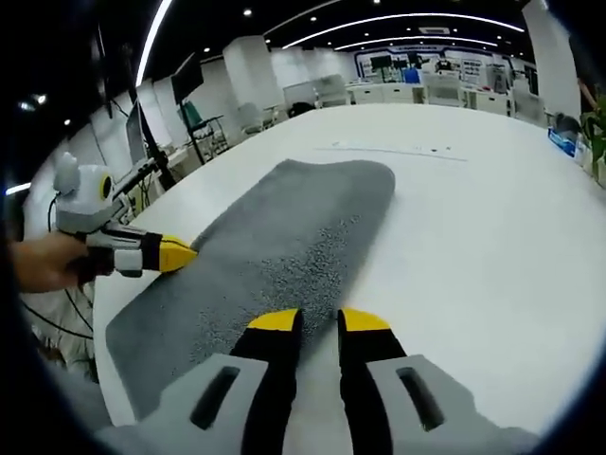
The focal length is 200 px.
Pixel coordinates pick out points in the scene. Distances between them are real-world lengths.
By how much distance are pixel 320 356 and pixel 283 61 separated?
6161 mm

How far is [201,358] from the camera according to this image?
96 millimetres

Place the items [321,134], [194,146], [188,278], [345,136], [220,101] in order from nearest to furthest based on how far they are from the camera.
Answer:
[188,278], [345,136], [321,134], [194,146], [220,101]

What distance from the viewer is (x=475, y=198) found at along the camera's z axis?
0.174 meters

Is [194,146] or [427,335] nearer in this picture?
[427,335]

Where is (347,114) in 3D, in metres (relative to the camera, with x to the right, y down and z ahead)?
(0.128, -0.397, 0.668)

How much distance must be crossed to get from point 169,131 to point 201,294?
4925 millimetres

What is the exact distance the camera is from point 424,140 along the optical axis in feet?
1.079

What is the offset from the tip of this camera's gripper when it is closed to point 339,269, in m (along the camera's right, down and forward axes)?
(0.007, -0.021, 0.012)

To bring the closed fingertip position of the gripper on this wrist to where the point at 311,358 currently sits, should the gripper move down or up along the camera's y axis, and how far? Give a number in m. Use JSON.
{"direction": "down", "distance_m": 0.031}

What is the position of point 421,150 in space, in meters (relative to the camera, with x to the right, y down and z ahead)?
(0.186, -0.121, 0.295)

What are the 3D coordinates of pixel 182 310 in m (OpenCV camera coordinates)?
(-0.109, 0.075, 0.129)

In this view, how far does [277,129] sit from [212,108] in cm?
437.6

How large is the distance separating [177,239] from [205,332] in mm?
132

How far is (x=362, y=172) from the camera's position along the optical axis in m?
0.215

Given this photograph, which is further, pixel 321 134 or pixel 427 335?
pixel 321 134

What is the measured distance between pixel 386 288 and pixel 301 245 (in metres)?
0.073

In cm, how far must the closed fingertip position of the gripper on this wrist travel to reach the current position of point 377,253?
5.9

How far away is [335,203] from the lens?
0.185m

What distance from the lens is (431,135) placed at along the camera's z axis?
0.347 m

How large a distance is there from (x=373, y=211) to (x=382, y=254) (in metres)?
0.042

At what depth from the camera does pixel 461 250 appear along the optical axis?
0.134 m

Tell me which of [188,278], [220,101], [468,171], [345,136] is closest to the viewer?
[188,278]

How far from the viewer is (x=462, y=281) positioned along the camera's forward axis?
0.114 meters

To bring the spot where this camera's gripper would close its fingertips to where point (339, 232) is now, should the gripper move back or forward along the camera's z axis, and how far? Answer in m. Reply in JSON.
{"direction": "forward", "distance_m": 0.032}

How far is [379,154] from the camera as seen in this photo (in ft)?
1.021

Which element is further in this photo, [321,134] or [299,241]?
[321,134]
